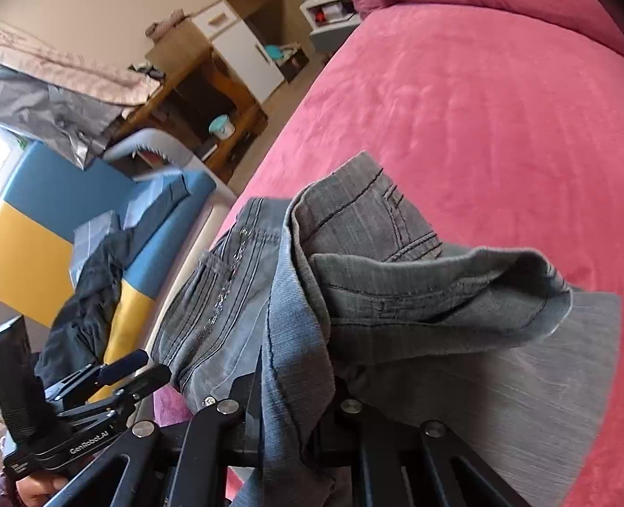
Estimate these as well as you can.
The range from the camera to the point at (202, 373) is 0.194 metres.
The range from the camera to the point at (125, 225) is 0.839 metres.
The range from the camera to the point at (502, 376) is 0.118 metres.
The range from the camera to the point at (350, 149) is 0.291 metres.
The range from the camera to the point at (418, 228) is 0.163 metres.
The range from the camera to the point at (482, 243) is 0.182 metres.
